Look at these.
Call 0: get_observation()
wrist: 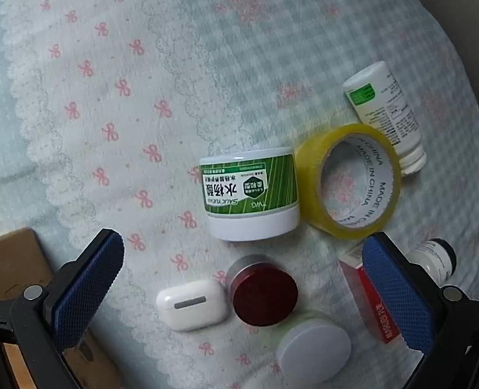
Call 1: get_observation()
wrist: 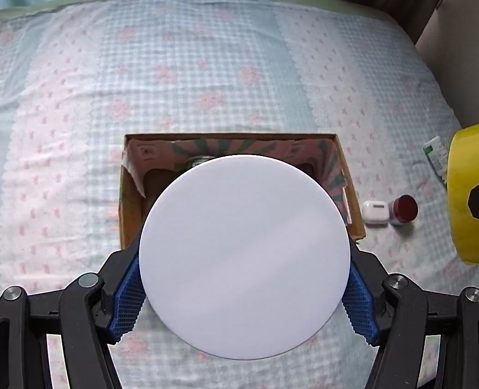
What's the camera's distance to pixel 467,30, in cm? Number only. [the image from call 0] 32.1
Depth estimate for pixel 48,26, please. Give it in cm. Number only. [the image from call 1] 49.2
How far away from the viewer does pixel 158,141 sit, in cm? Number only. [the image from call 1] 37.2
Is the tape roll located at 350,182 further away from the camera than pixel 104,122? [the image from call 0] yes
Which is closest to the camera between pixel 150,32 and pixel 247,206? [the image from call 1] pixel 247,206
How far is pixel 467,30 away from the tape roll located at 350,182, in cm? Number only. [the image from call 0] 41.0
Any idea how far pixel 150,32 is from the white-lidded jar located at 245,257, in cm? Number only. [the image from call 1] 62.0
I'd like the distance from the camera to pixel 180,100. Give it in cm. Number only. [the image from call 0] 22.2
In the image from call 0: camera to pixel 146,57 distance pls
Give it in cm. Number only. 21.3
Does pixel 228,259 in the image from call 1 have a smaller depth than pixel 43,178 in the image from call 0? yes
